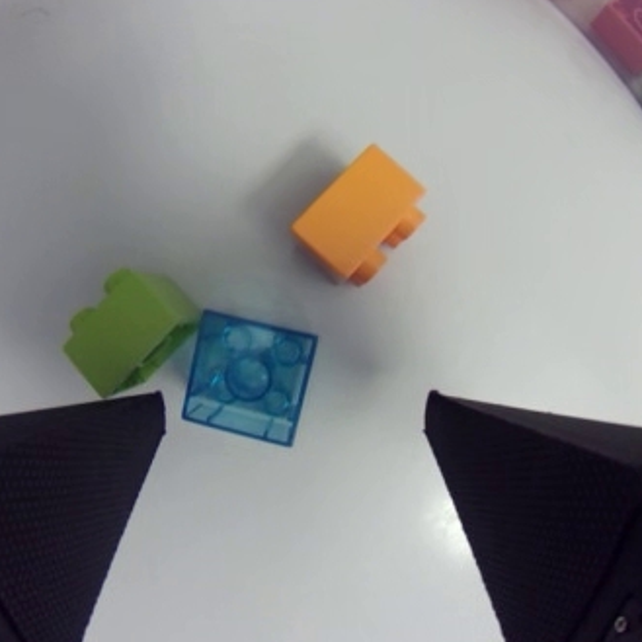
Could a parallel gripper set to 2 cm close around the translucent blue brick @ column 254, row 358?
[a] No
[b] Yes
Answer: [a]
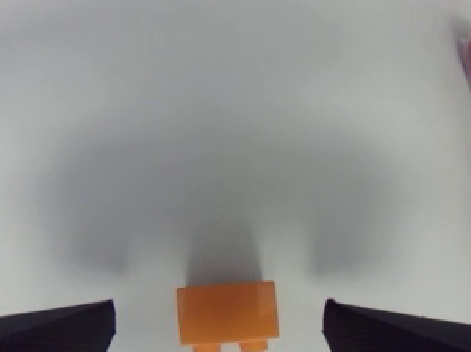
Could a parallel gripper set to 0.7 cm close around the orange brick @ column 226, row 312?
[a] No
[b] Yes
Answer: [a]
